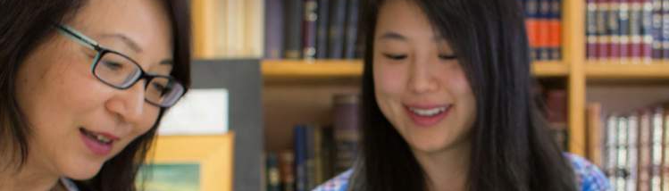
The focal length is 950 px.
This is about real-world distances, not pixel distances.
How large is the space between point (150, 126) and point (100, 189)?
0.51 feet

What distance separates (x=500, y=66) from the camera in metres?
1.47

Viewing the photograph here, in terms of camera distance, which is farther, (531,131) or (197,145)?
(197,145)

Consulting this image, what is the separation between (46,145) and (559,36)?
4.24 ft

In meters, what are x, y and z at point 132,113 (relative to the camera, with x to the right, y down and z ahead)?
(-0.27, 0.02, 1.31)

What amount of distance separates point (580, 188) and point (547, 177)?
0.08 m

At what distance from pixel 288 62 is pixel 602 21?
74cm

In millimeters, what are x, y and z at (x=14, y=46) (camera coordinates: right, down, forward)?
(-394, -61, 1234)

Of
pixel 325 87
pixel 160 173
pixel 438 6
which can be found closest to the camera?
pixel 438 6

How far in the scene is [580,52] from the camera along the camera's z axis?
212cm

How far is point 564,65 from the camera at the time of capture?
2.14 m

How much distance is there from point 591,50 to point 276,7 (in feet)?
2.44

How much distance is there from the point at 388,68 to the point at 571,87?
0.78 meters

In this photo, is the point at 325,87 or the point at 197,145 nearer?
the point at 197,145

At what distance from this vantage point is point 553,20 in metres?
2.20

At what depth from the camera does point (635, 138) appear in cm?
224

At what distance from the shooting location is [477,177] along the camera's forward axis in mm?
1472

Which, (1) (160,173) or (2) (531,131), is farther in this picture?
(1) (160,173)

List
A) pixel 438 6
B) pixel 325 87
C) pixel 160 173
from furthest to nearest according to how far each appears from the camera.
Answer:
pixel 325 87, pixel 160 173, pixel 438 6

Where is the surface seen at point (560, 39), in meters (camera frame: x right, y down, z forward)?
(0.53, -0.13, 2.19)

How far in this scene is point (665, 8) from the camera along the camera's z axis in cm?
220

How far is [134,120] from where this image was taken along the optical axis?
1324 millimetres

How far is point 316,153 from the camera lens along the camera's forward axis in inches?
88.9
